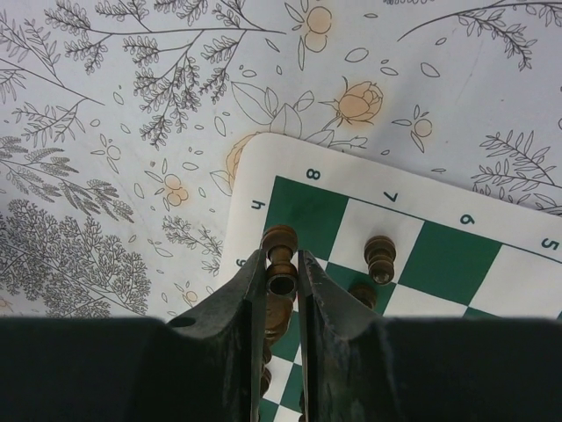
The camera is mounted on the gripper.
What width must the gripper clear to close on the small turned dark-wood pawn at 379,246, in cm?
1.3 centimeters
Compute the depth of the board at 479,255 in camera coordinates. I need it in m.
0.163 meters
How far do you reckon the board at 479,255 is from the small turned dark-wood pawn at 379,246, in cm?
4.8 centimeters
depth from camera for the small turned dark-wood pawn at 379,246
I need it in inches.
6.4 inches
